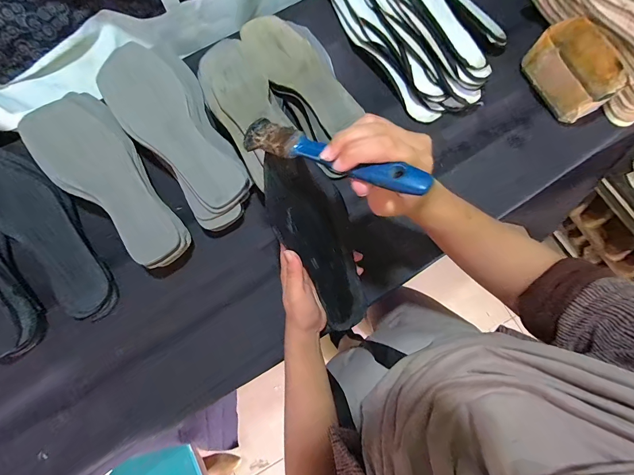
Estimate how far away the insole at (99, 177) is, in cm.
40.4
